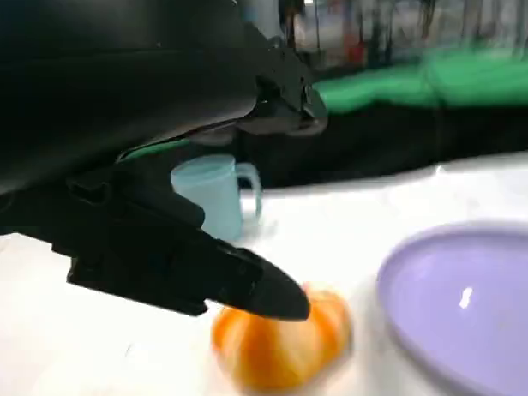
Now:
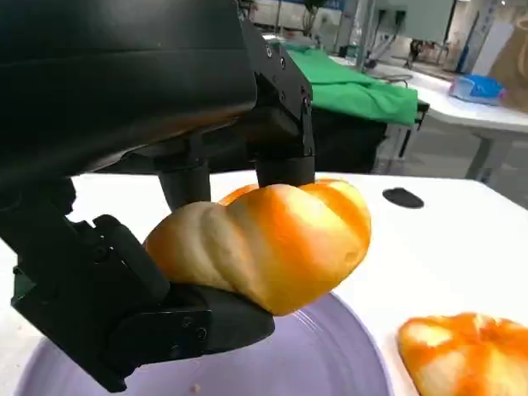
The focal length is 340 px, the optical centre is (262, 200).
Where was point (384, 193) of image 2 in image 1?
out of view
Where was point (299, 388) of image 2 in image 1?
out of view
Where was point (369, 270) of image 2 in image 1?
out of view
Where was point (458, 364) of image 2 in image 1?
out of view
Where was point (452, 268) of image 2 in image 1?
out of view
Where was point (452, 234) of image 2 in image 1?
out of view
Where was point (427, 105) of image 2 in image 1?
out of view
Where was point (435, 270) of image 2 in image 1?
out of view
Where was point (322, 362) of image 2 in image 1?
out of view
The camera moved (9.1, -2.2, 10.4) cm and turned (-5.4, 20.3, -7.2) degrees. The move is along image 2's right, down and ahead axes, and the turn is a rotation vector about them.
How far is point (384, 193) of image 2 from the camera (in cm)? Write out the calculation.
Match in image 1: out of view, so can't triangulate
Depth ≈ 49.1 cm
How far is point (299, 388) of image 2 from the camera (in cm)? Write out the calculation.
Match in image 1: out of view, so can't triangulate
Depth ≈ 20.3 cm
